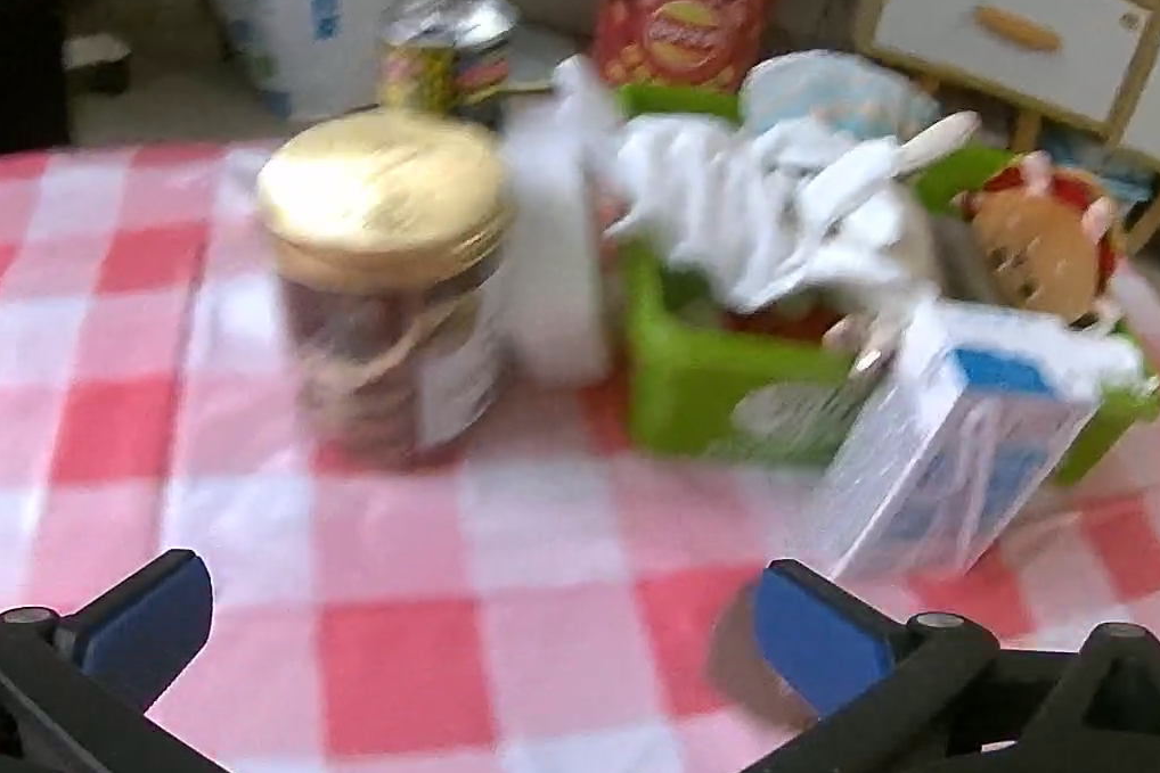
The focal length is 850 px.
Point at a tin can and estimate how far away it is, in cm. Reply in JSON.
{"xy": [442, 41], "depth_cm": 30.1}
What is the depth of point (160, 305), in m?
0.372
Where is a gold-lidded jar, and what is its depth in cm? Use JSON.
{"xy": [385, 211], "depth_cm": 25.6}
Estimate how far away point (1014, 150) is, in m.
1.003
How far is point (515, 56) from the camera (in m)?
1.236
